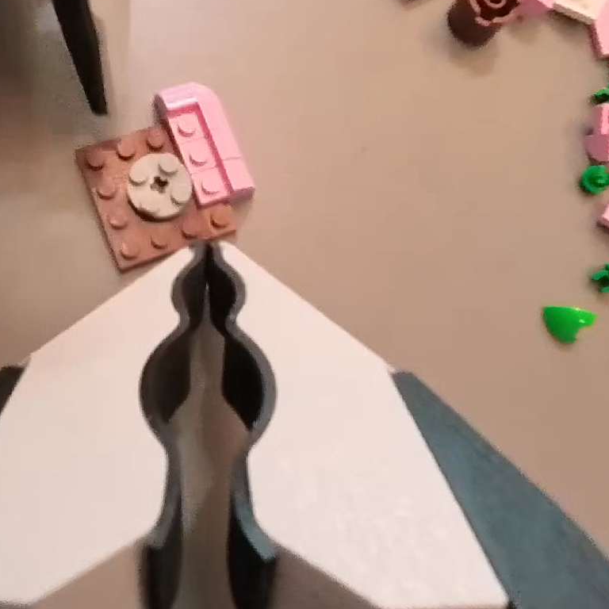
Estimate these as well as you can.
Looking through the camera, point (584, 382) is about 19 centimeters away.
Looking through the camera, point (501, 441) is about 18 centimeters away.
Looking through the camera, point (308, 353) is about 10 centimeters away.
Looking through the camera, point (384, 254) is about 18 centimeters away.
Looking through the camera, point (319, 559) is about 7 centimeters away.
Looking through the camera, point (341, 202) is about 17 centimeters away.
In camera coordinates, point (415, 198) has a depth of 18 centimeters.
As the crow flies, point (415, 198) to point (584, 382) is 7 centimeters.
